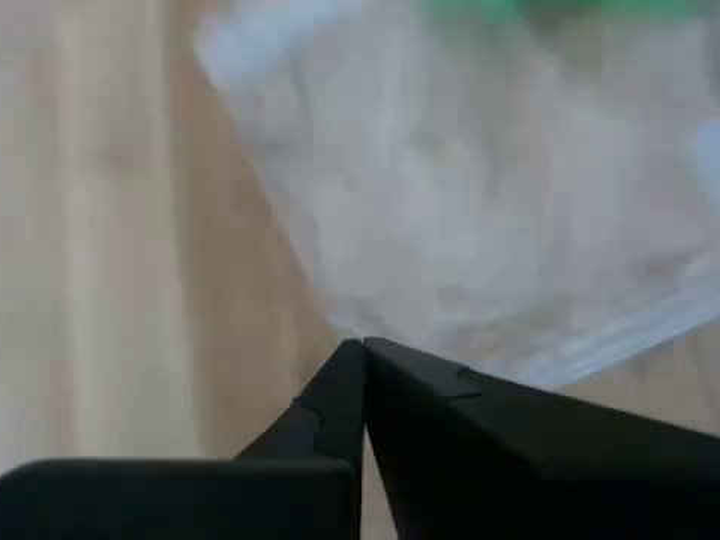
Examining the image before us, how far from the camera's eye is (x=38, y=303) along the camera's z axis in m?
0.168

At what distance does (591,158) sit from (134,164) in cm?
14.8

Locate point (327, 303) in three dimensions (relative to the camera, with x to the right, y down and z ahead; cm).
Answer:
(-1.0, 1.0, 15.0)

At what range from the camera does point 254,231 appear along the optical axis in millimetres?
157

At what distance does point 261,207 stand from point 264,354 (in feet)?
0.156

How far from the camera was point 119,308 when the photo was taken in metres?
0.162

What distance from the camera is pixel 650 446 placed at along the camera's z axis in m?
0.049

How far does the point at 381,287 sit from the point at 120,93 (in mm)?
121

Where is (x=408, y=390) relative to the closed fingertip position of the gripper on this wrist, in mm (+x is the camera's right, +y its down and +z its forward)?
(7, 0, -32)

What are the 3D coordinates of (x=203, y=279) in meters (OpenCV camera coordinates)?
(-0.052, 0.003, 0.158)

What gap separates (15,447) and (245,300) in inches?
4.03

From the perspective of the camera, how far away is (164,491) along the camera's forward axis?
0.112 ft

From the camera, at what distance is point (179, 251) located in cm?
16.1

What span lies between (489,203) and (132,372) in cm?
12.7

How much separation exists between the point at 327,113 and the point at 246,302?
6.7cm

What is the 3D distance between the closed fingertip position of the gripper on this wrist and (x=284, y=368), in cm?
4.8

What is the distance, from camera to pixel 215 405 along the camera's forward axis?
152 millimetres

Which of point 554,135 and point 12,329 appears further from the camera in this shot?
point 12,329

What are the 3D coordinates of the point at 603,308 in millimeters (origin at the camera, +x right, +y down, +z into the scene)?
(65, 10, 137)

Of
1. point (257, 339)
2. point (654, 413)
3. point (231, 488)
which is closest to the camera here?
point (231, 488)

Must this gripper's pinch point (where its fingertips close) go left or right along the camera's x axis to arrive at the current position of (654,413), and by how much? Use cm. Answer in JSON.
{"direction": "right", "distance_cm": 7.5}

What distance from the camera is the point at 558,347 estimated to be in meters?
0.137

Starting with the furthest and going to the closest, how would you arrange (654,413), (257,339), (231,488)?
(257,339)
(654,413)
(231,488)

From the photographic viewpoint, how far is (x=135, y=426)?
0.510 feet

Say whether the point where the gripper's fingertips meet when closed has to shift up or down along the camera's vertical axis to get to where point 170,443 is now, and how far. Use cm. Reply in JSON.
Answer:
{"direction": "down", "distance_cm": 3.7}

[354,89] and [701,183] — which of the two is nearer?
[701,183]

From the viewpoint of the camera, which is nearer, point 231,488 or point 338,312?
point 231,488
